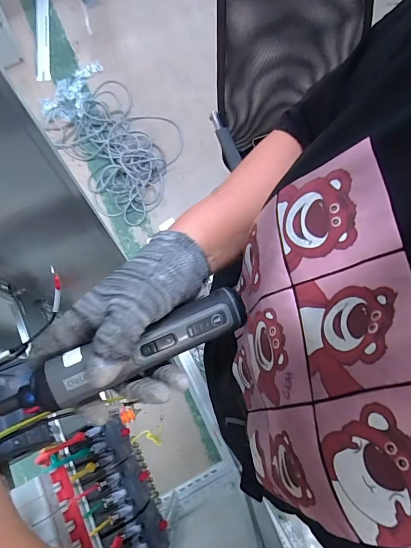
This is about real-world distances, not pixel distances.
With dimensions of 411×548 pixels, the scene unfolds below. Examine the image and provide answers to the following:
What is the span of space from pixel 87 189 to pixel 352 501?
62.18 inches

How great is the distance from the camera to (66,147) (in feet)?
5.168

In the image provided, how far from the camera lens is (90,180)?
60.80 inches

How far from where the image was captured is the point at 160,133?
5.216ft

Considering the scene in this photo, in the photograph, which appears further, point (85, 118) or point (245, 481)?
point (85, 118)

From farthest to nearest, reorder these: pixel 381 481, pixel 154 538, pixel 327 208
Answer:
pixel 154 538 > pixel 327 208 > pixel 381 481

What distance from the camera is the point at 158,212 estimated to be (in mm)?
1515

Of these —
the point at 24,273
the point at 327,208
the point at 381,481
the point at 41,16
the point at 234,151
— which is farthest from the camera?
the point at 41,16

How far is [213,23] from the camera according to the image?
196.3 centimetres

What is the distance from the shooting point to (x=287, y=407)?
0.209 metres

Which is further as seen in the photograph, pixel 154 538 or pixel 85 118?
pixel 85 118

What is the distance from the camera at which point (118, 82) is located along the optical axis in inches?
65.95

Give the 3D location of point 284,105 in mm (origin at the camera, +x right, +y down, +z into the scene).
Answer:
(224, -474, 1016)

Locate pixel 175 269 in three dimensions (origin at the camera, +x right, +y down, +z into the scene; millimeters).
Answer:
(-21, -3, 254)

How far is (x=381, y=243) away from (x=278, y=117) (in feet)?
3.293

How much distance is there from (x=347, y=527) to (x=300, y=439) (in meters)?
0.043

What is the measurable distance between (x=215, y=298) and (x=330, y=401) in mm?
111

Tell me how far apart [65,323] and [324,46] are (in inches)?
38.60

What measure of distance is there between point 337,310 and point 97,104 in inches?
67.78

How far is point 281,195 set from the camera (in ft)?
0.783

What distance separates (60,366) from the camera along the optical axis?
242 millimetres

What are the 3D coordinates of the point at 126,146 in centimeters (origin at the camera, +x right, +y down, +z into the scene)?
(-34.0, -55.1, 155.8)

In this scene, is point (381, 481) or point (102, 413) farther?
point (102, 413)
